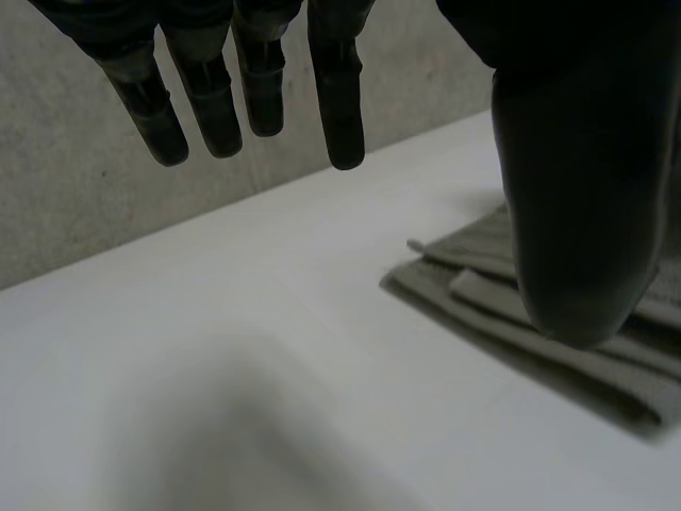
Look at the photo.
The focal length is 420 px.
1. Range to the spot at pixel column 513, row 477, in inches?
8.3 in
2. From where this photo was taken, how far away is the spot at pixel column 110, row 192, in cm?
57.3 cm
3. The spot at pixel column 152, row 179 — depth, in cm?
59.8 cm
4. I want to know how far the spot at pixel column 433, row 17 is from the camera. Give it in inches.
31.5 in
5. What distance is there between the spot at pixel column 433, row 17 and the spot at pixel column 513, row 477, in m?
0.829 m
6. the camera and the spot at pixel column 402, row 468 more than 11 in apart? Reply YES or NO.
NO
